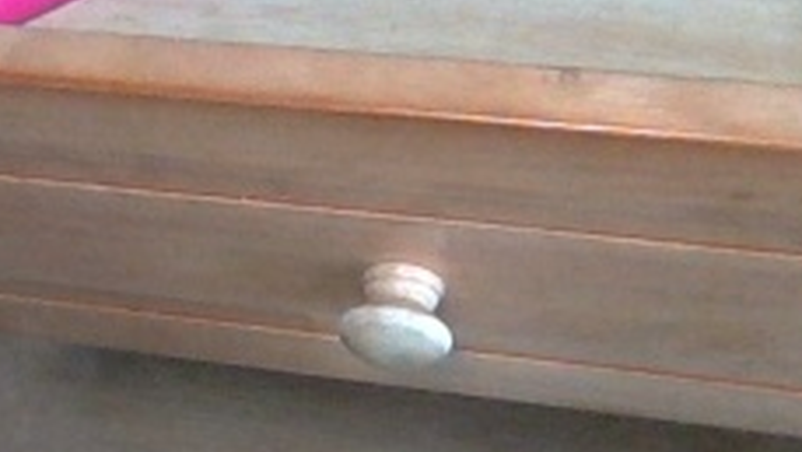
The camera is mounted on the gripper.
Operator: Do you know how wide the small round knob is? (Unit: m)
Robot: 0.02 m
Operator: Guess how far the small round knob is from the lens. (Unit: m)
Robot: 0.30 m
